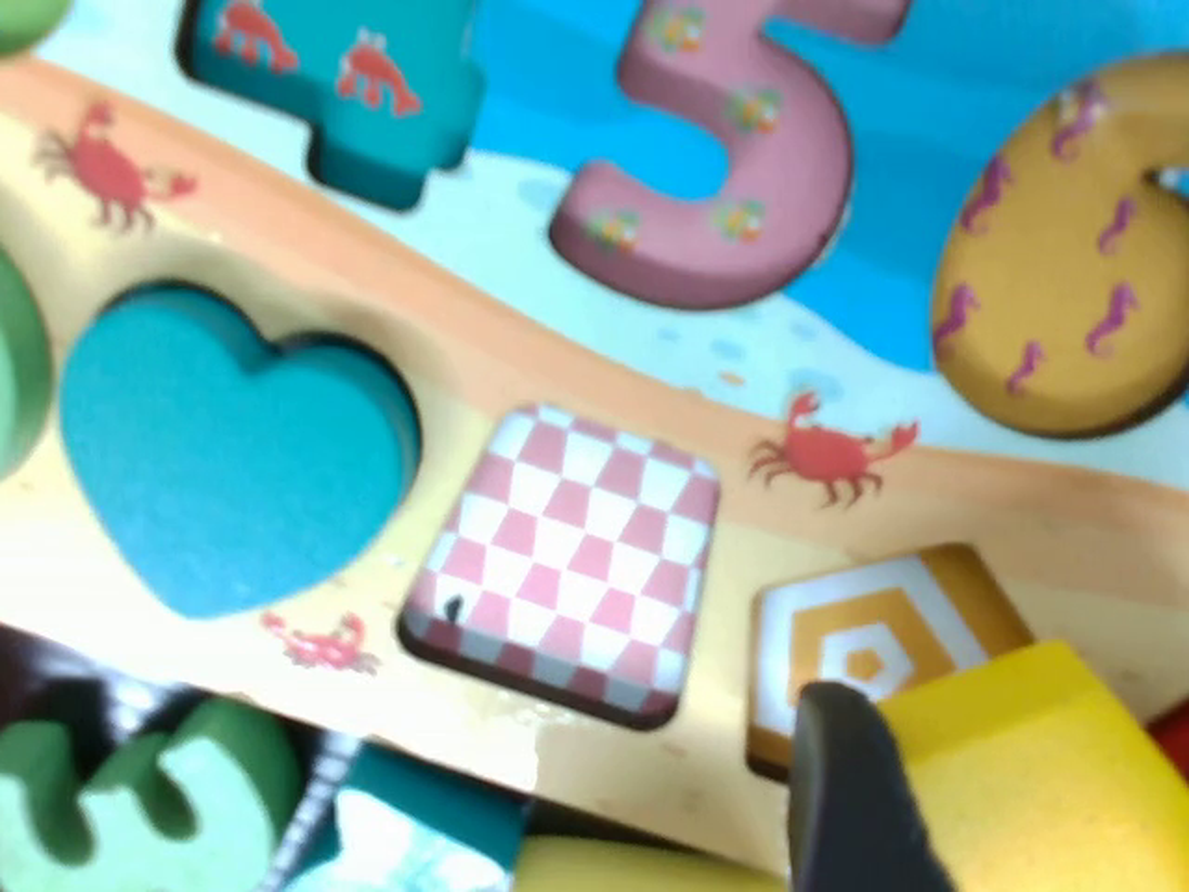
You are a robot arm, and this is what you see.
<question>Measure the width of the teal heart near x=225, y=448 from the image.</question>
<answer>Roughly 0.03 m</answer>
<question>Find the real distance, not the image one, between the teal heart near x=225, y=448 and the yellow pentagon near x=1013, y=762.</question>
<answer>Roughly 0.07 m</answer>
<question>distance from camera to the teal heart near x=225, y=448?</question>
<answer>Roughly 0.10 m</answer>
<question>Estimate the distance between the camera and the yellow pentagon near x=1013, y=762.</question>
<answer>Roughly 0.10 m</answer>
